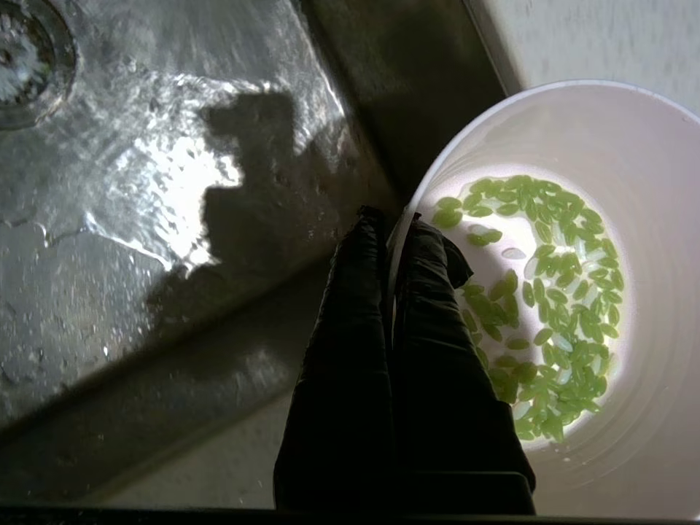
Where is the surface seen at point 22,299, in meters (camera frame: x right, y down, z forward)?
(-0.272, 0.031, 0.383)

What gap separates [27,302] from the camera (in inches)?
15.13

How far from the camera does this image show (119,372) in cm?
40.5

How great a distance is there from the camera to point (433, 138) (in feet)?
1.049

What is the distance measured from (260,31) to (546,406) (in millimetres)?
367

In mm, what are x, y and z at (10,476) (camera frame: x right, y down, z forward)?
(-287, 181, 387)

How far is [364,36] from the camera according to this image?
1.081 ft

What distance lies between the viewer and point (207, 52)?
15.49 inches

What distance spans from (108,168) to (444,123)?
0.902ft

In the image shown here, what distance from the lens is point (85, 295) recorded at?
394mm

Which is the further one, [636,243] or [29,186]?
[29,186]

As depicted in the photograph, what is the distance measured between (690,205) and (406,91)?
198 mm

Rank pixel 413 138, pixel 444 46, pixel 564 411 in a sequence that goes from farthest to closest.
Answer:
pixel 413 138, pixel 444 46, pixel 564 411

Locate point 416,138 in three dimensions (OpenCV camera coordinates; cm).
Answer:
(4.8, -8.9, 34.4)

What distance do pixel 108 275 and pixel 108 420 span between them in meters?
0.126

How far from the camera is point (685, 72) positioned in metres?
0.235

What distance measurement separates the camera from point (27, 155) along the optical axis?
375 millimetres

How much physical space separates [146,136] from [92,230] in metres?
0.090

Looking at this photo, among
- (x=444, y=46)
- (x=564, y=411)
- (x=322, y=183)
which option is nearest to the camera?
(x=564, y=411)

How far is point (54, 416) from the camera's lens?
396 mm

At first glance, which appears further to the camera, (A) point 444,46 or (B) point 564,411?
(A) point 444,46

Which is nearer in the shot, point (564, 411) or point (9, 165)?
point (564, 411)

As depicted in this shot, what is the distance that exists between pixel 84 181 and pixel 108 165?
23mm
